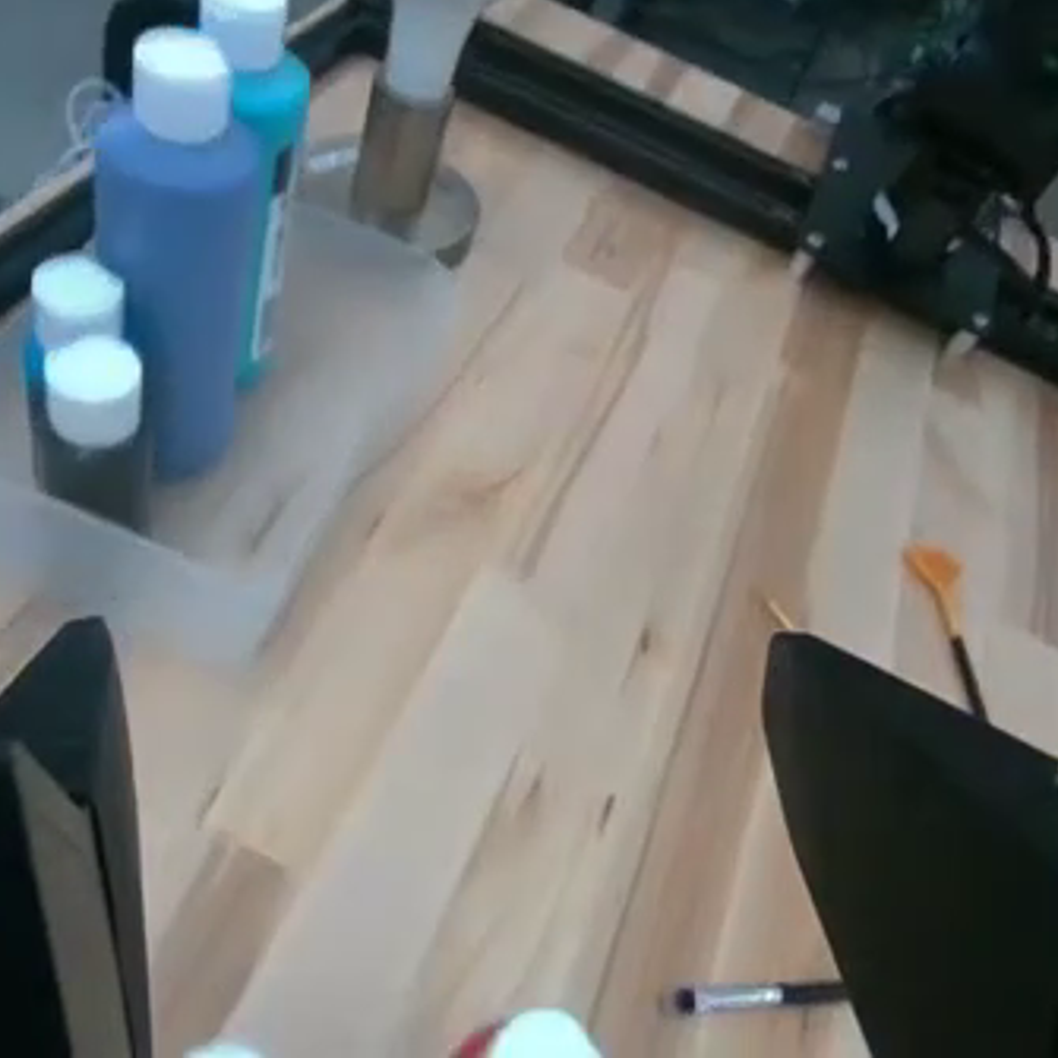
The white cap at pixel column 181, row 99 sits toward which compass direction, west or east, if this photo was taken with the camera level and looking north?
West.
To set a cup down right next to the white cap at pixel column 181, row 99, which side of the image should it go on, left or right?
Left.
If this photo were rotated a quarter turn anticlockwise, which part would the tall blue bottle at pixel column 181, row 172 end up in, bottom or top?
Bottom.
